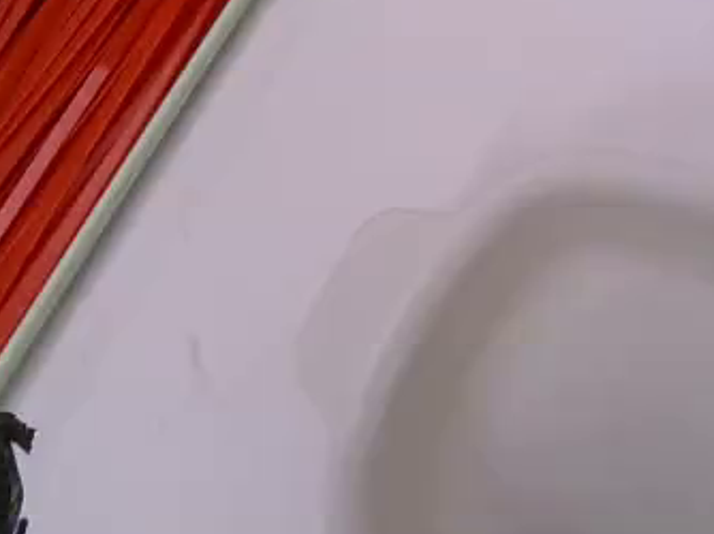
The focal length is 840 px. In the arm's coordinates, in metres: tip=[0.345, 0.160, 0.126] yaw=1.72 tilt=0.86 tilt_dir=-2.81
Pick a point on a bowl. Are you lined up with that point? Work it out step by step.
Bowl: at (697, 374)
Where the gripper would land if lowered straight down: (547, 479)
Offset right in the picture: about 0.044 m
Offset up in the picture: about 0.027 m
Picture right, in the arm's axes = (cos(yaw), sin(yaw)) = (cos(1.72), sin(1.72)) = (-0.149, 0.989)
Picture up, in the arm's axes = (-sin(yaw), cos(yaw)) = (-0.989, -0.149)
Move = offset right * picture right + offset up * picture up = 0.044 * (-0.149, 0.989) + 0.027 * (-0.989, -0.149) = (-0.033, 0.039) m
Target = tip + move = (0.345, 0.160) + (-0.033, 0.039) = (0.312, 0.199) m
Length of the move = sqrt((-0.033)^2 + 0.039^2) = 0.051 m
Lined up (within 0.02 m)? 0.051 >= 0.02, so no
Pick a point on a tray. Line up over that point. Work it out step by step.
Tray: at (150, 139)
Where the gripper would land if lowered straight down: (547, 479)
Offset right in the picture: about -0.133 m
Offset up in the picture: about 0.114 m
Picture right, in the arm's axes = (cos(yaw), sin(yaw)) = (cos(1.72), sin(1.72)) = (-0.149, 0.989)
Picture up, in the arm's axes = (-sin(yaw), cos(yaw)) = (-0.989, -0.149)
Move = offset right * picture right + offset up * picture up = -0.133 * (-0.149, 0.989) + 0.114 * (-0.989, -0.149) = (-0.093, -0.149) m
Target = tip + move = (0.345, 0.160) + (-0.093, -0.149) = (0.252, 0.011) m
Length of the move = sqrt((-0.093)^2 + (-0.149)^2) = 0.176 m
Lined up before the move (within 0.02 m)? 0.176 >= 0.02, so no
